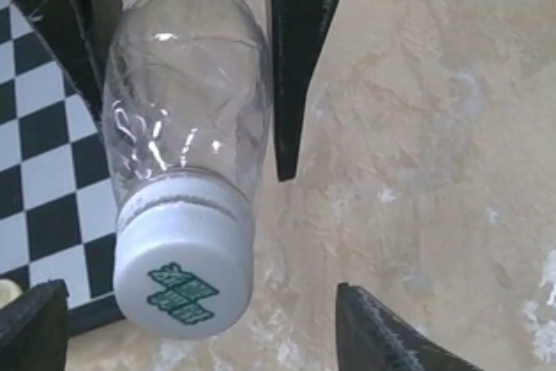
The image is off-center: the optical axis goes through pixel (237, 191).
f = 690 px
[request] Where is the labelled bottle located with respect to the camera? Answer as x, y, z in m, with axes x right, y down, z forward.
[reply] (-0.013, -0.016, 0.164)
